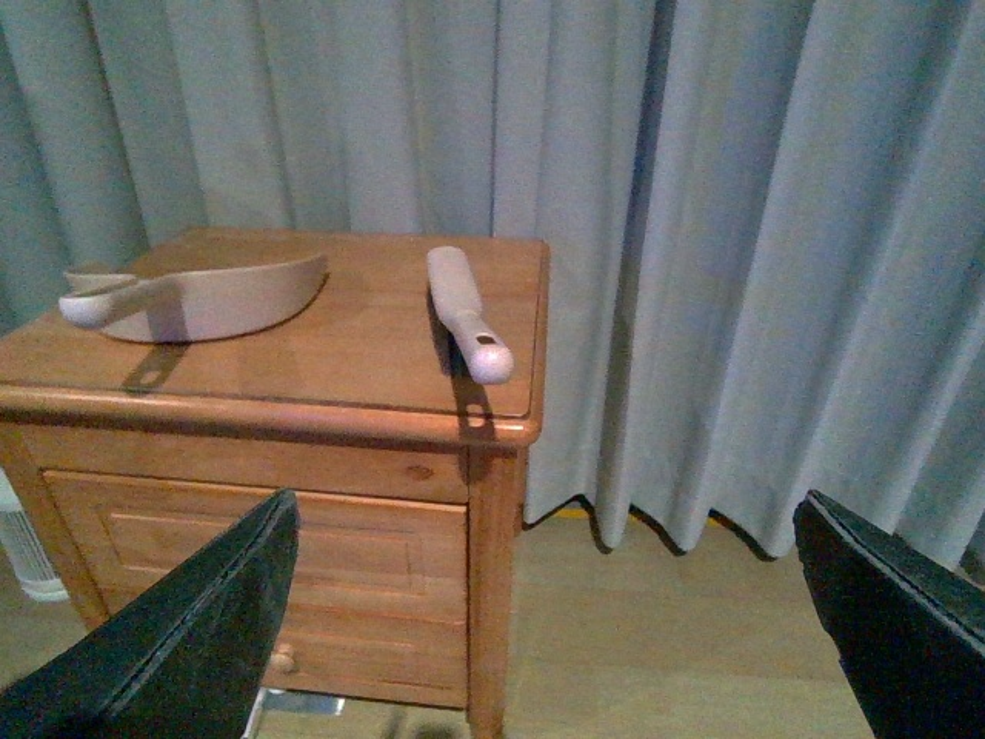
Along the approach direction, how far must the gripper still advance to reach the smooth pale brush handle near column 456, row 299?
0.345 meters along the approach axis.
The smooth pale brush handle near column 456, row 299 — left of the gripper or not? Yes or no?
Yes
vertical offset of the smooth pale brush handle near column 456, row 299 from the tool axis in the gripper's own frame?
Shift 0.108 meters down.
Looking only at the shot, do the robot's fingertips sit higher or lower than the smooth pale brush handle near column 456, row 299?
The robot's fingertips are lower in the shot.
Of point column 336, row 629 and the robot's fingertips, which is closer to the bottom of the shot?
Point column 336, row 629 is nearer the bottom of the shot than the robot's fingertips.
